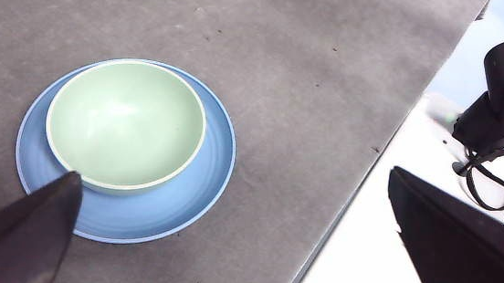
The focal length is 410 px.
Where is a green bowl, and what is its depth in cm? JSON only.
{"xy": [125, 123], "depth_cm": 42.6}
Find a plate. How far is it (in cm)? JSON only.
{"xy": [152, 214], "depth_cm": 37.4}
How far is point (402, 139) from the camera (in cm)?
50.4
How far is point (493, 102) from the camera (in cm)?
45.8
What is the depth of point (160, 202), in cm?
38.3
